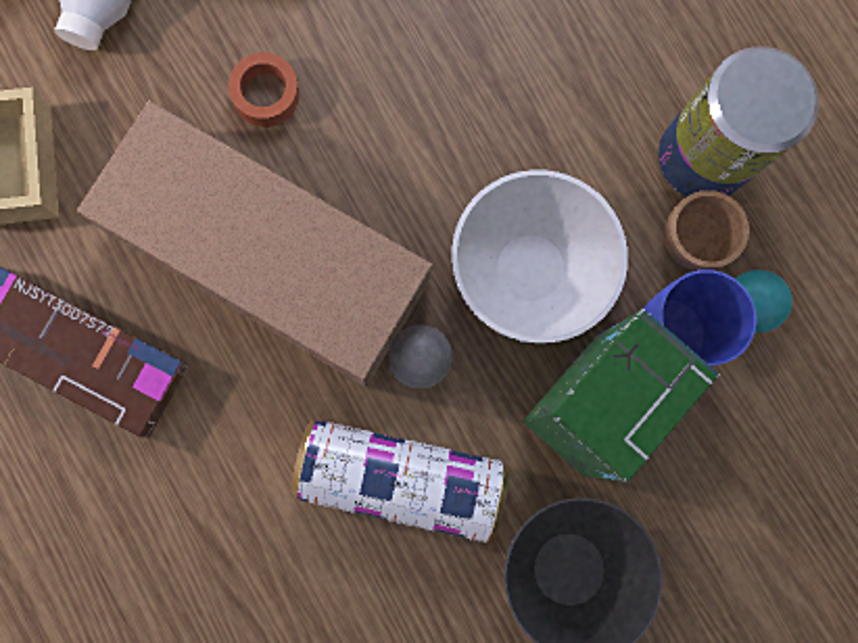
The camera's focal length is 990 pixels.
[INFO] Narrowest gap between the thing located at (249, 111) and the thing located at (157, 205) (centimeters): 3.5 cm
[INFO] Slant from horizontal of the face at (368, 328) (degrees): 0 degrees
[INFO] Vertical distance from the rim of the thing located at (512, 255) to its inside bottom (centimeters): 4.4 cm
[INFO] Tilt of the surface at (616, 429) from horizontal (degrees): 0 degrees
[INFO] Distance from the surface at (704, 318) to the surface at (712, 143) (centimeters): 13.0 cm
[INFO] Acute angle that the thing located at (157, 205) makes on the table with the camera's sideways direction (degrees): 30 degrees
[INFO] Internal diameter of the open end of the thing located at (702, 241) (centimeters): 4.5 cm
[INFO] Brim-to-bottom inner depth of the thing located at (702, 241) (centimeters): 3.1 cm
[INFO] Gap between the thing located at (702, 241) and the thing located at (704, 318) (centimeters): 1.6 cm
